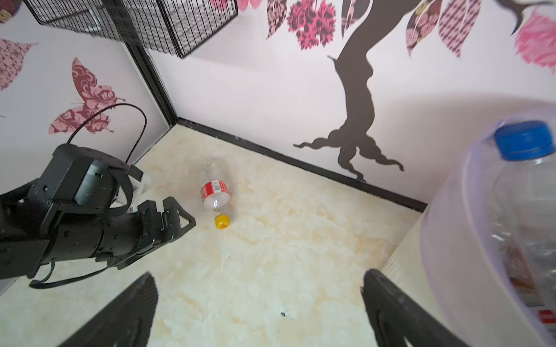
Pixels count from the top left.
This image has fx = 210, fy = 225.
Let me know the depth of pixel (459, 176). about 0.181 m
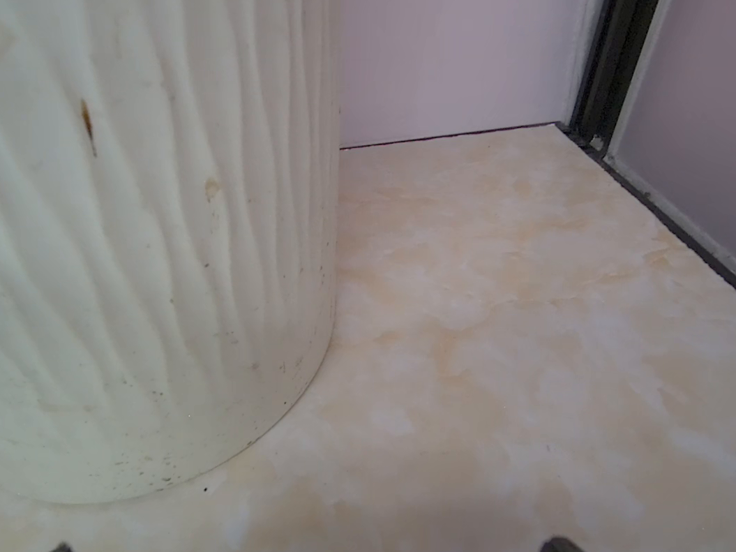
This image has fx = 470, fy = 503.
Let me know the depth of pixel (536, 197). about 0.375 m
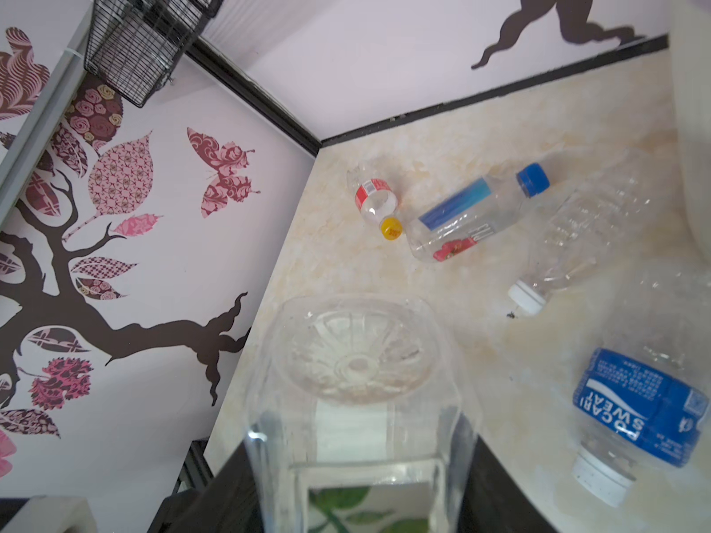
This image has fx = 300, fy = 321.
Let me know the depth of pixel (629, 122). about 0.297 m
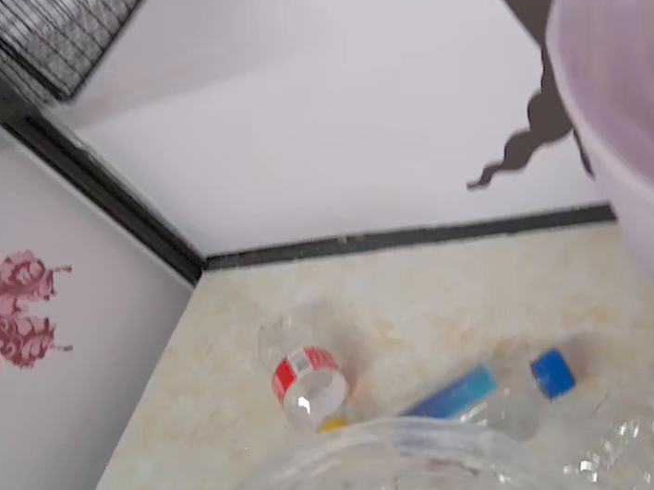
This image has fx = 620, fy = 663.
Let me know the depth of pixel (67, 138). about 0.803 m
